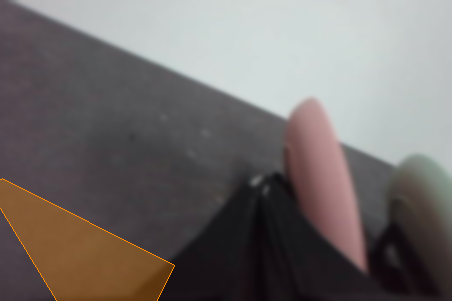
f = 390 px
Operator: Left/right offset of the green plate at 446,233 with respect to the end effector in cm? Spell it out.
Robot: Right sixteen centimetres.
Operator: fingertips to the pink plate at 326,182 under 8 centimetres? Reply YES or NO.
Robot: NO.
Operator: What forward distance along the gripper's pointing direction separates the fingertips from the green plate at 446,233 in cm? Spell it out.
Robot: Sixteen centimetres.
